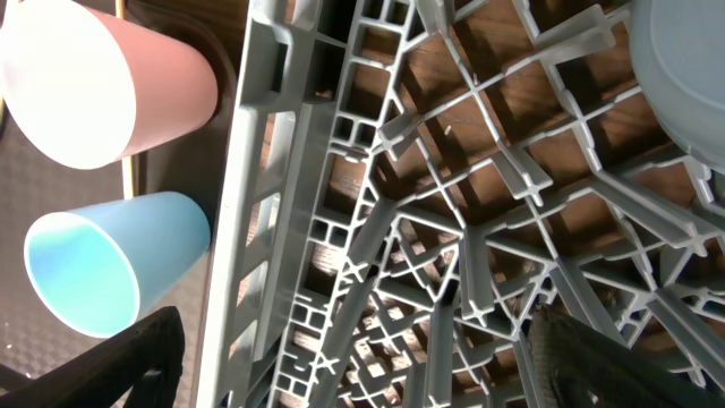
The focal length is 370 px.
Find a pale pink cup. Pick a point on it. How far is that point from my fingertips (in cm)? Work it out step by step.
Where the fingertips would meet: pixel (358, 337), depth: about 9.5 cm
Pale pink cup: pixel (109, 85), depth: about 16.7 cm
Forward = object depth - fingertip depth = 16.7 - 9.5 = 7.2 cm
Right of the fingertips: about -11.4 cm
Down from the fingertips: about -8.8 cm
Distance = sqrt(forward^2 + right^2 + down^2) = sqrt(7.2^2 + (-11.4)^2 + (-8.8)^2) = 16.1 cm
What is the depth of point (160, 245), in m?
0.224
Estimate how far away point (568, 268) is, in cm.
19.8
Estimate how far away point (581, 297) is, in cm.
16.9
